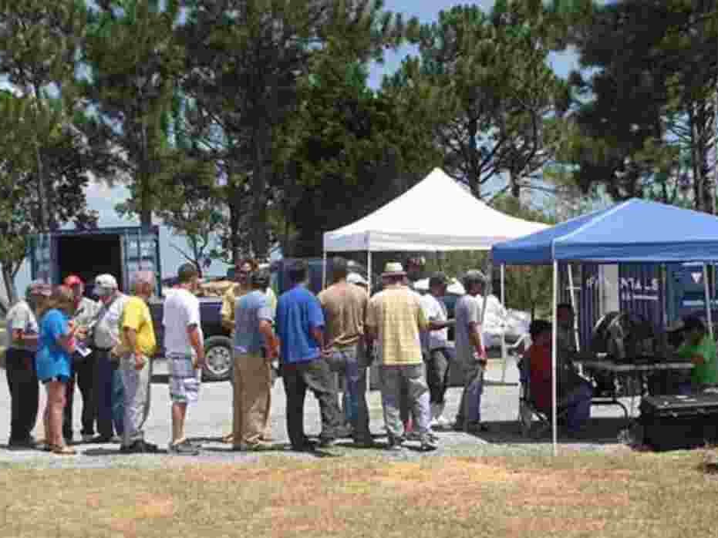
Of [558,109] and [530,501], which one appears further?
[558,109]

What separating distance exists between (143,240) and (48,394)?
1138 cm

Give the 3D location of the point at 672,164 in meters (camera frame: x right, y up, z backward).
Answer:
(6.30, 2.10, -25.07)

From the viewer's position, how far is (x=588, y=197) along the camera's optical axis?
93.0ft

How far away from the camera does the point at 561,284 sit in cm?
1919

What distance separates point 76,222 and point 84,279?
15.7m

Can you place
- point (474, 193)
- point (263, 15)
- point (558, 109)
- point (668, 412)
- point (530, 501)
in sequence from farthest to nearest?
point (474, 193) → point (263, 15) → point (558, 109) → point (668, 412) → point (530, 501)

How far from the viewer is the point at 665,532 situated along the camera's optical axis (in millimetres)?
7289

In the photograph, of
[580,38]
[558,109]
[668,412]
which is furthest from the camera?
[558,109]

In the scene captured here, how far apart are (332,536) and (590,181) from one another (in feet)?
66.7

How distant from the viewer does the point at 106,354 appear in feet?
37.1

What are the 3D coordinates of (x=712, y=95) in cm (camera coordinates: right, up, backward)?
(658, 323, -2318)

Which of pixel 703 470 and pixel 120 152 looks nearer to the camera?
pixel 703 470

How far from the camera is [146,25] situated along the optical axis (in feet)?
109

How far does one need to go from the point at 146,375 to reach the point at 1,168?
1000 inches

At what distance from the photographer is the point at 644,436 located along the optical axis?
34.6 feet

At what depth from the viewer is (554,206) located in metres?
36.0

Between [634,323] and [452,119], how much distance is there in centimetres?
2563

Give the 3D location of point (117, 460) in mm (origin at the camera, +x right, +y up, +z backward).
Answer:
(-2007, -1594, -10409)

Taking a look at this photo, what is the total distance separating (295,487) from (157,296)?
11470 mm

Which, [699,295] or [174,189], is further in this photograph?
[174,189]

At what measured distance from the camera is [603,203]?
26.9 m

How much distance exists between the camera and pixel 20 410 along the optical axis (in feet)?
37.1
